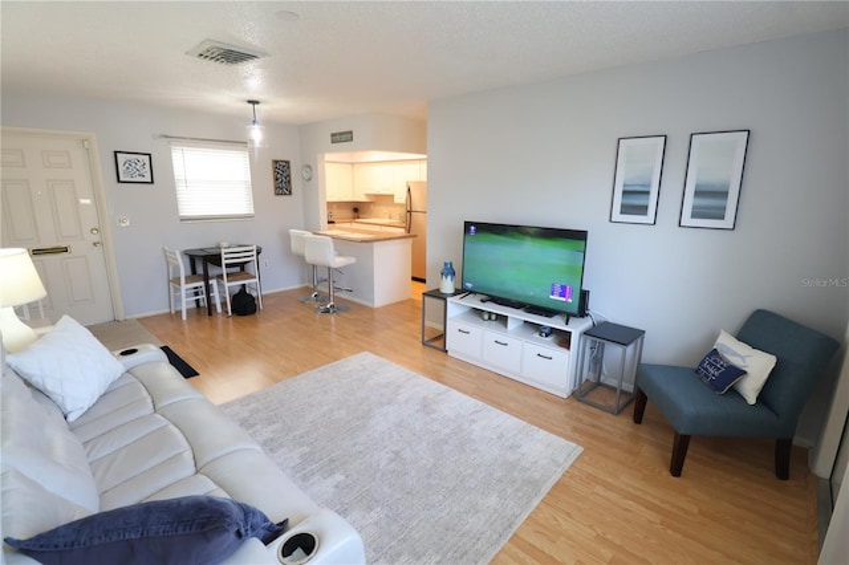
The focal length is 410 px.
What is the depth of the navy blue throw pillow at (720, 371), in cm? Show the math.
Opposite edges: (702, 357), (734, 385)
Real size: about 25.1 cm
Size in pixels = sqrt((734 - 702)^2 + (385 - 357)^2) = 43 px
Depth = focal length * real size / size in pixels = 410 * 25.1 / 43 = 239.3 cm
